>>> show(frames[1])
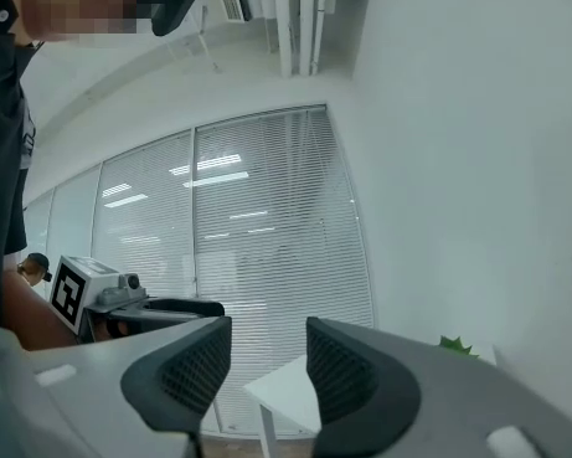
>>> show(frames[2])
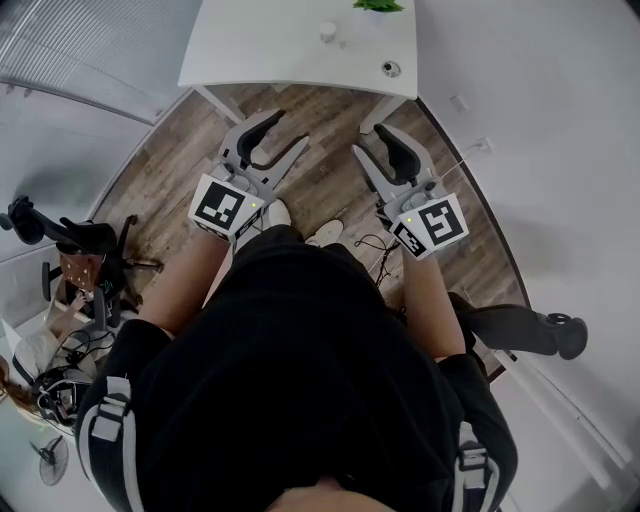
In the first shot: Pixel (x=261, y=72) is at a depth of 1.4 m.
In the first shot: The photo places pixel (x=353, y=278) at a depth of 1.1 m.
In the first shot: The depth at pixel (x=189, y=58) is 1.6 m.
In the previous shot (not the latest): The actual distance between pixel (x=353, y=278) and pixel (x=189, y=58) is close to 2.9 m.
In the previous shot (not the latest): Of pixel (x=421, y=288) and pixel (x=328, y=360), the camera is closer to pixel (x=328, y=360).
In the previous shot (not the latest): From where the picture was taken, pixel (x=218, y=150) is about 1.3 m away.
